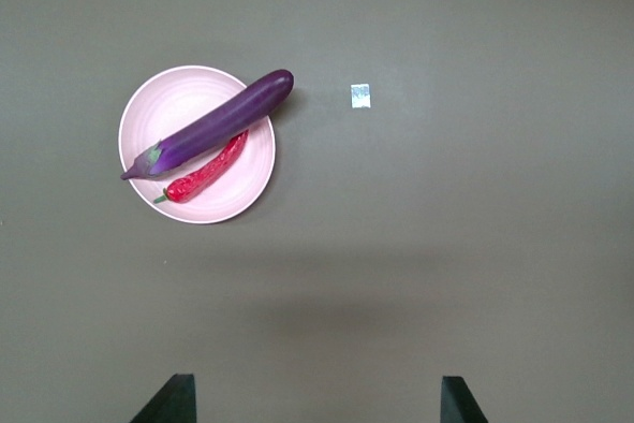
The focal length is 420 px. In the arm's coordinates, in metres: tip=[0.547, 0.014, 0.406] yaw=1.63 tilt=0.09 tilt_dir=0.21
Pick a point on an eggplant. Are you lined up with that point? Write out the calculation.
Eggplant: at (209, 126)
Going straight down, the gripper lands at: (334, 218)
Gap right in the picture ~ -0.145 m
Gap up in the picture ~ 0.125 m
Picture right, in the arm's axes = (cos(yaw), sin(yaw)) = (cos(1.63), sin(1.63)) = (-0.059, 0.998)
Picture up, in the arm's axes = (-sin(yaw), cos(yaw)) = (-0.998, -0.059)
Move = gap right * picture right + gap up * picture up = -0.145 * (-0.059, 0.998) + 0.125 * (-0.998, -0.059) = (-0.116, -0.152) m
Goal = tip + move = (0.547, 0.014) + (-0.116, -0.152) = (0.431, -0.138) m
Distance to move = sqrt((-0.116)**2 + (-0.152)**2) = 0.191 m
Lined up (within 0.02 m)? 0.191 >= 0.02, so no
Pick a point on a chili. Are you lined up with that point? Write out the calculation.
Chili: at (209, 174)
Going straight down, the gripper lands at: (334, 218)
Gap right in the picture ~ -0.160 m
Gap up in the picture ~ 0.066 m
Picture right, in the arm's axes = (cos(yaw), sin(yaw)) = (cos(1.63), sin(1.63)) = (-0.059, 0.998)
Picture up, in the arm's axes = (-sin(yaw), cos(yaw)) = (-0.998, -0.059)
Move = gap right * picture right + gap up * picture up = -0.160 * (-0.059, 0.998) + 0.066 * (-0.998, -0.059) = (-0.056, -0.164) m
Goal = tip + move = (0.547, 0.014) + (-0.056, -0.164) = (0.491, -0.150) m
Distance to move = sqrt((-0.056)**2 + (-0.164)**2) = 0.173 m
Lined up (within 0.02 m)? 0.173 >= 0.02, so no
